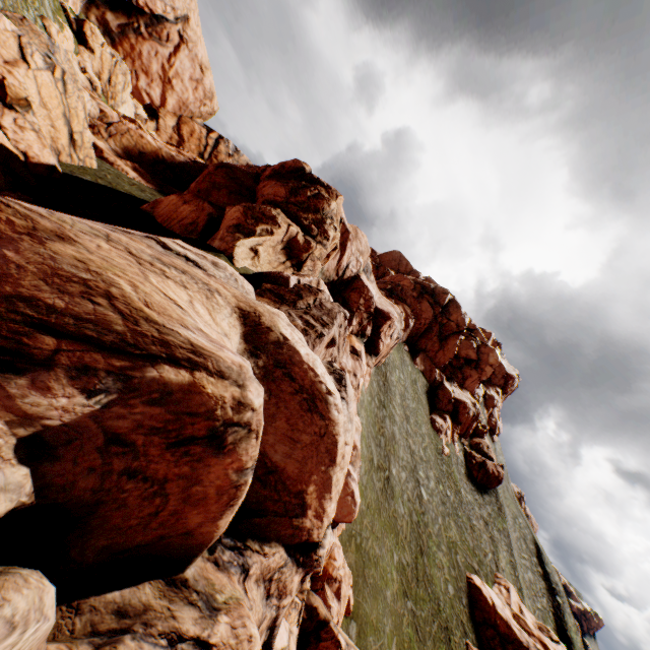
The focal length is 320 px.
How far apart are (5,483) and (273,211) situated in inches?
566

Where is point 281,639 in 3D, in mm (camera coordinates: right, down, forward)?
(-1427, 10390, 10742)

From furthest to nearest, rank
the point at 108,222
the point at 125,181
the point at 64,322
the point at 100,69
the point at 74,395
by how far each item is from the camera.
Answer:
1. the point at 100,69
2. the point at 125,181
3. the point at 108,222
4. the point at 64,322
5. the point at 74,395

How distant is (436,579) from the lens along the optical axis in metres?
30.8

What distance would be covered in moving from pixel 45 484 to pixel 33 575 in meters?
0.68

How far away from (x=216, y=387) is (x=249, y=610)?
10.5 feet

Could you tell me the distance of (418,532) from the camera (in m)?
31.9

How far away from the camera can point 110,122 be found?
113ft

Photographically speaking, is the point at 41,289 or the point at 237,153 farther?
the point at 237,153

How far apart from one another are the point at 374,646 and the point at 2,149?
3587 cm

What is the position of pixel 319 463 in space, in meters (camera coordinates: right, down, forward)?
(-0.10, 2.60, 6.09)

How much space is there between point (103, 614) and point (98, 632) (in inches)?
6.8

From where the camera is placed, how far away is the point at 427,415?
156 ft

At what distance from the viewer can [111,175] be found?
2786 centimetres

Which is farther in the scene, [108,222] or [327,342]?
[108,222]

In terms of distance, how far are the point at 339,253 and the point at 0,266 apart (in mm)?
23899

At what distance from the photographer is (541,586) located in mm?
58562

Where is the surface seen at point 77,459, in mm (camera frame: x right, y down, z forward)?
(-2287, 1245, 3006)

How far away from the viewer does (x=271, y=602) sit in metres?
5.23

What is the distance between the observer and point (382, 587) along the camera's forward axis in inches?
938

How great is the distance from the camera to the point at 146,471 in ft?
11.3

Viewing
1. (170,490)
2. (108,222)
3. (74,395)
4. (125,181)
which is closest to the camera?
(74,395)

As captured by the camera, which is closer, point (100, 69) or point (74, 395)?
point (74, 395)
